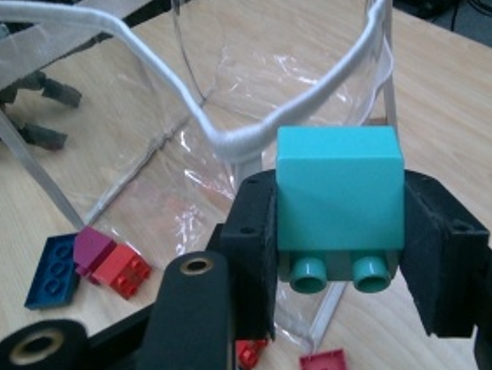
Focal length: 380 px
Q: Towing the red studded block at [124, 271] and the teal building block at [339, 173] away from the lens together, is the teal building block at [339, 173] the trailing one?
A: yes
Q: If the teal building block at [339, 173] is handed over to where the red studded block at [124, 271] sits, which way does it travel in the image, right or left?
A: left
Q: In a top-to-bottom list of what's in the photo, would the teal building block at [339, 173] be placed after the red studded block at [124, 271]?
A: no
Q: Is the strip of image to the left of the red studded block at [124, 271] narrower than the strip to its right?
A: yes
